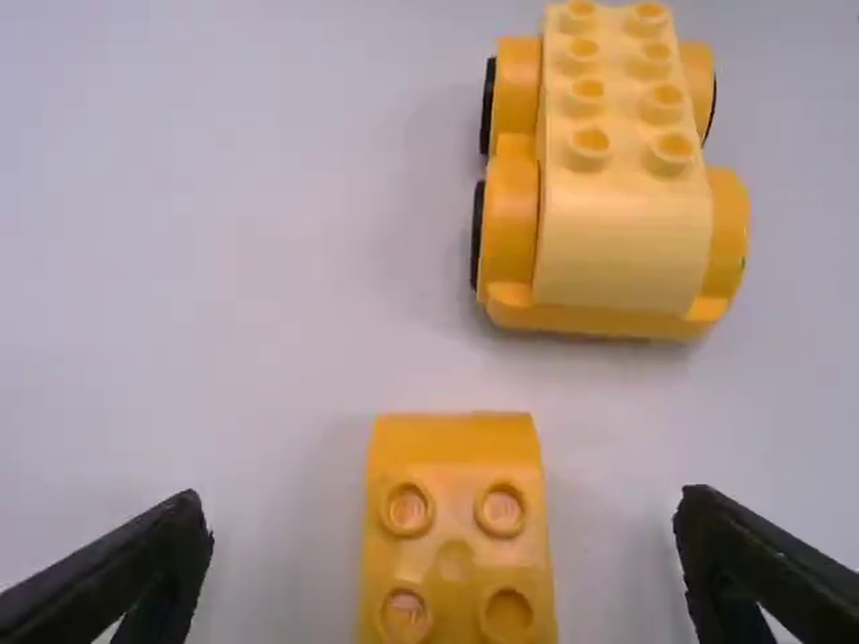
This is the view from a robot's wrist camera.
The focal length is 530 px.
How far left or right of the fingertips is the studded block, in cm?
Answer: right 0.2
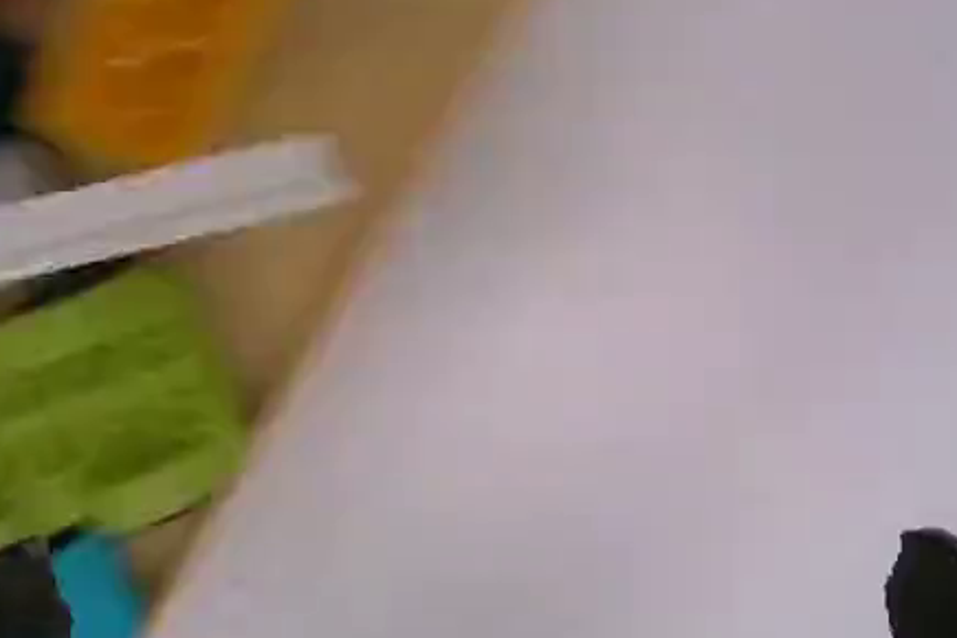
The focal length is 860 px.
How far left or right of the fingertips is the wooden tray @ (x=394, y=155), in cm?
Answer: left 2.0
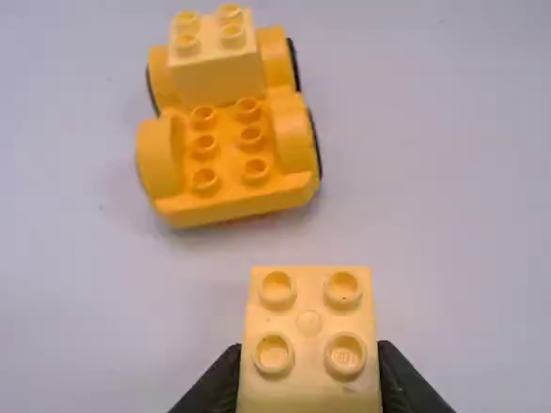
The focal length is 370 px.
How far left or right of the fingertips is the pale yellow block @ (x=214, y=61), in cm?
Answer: left 3.3
